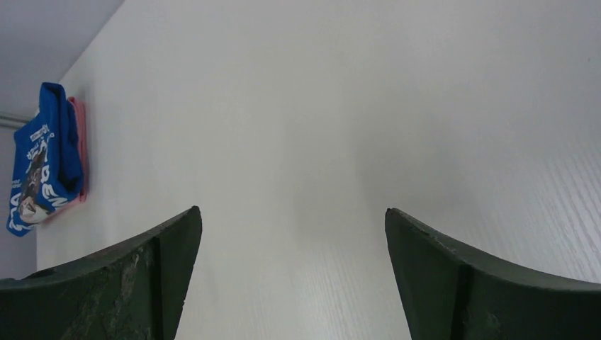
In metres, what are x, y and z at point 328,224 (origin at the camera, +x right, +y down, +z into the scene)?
(0.025, 0.048, 0.280)

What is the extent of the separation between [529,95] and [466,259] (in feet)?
0.585

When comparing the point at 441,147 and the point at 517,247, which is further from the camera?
the point at 441,147

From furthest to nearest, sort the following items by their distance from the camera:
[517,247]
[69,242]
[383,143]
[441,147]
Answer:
[69,242] > [383,143] > [441,147] > [517,247]

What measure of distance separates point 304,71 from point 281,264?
196 mm

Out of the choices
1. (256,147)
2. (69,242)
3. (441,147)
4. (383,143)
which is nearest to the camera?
(441,147)

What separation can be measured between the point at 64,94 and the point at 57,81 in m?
0.197

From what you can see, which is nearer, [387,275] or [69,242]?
[387,275]

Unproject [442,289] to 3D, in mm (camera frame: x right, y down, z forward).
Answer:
(42, 35, 91)

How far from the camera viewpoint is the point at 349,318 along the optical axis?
261 millimetres

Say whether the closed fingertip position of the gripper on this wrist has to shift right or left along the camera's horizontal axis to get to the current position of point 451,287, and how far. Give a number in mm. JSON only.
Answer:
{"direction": "right", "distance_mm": 47}

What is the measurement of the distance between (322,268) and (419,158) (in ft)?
0.424

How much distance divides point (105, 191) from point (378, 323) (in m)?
0.494

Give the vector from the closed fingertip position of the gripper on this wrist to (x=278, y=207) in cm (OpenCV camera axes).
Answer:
(-1.8, 1.6, 16.4)

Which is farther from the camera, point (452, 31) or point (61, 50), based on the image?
point (61, 50)

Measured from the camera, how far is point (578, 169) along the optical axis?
0.187 metres

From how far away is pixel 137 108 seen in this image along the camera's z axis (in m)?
0.489

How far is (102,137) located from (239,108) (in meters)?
0.345

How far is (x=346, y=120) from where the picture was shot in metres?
0.280

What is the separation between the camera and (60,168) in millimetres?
528

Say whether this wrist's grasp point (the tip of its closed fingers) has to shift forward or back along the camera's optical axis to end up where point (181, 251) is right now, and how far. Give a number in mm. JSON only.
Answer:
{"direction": "back", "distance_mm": 28}

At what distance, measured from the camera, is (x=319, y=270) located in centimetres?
28.1

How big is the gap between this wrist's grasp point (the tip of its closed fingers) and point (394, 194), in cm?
12.8

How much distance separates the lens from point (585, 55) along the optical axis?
0.626 ft

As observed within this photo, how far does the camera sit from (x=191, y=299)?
0.374 meters

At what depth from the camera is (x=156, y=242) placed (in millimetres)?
100

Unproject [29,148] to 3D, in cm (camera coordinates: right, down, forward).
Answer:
(-58.9, -5.1, 65.6)
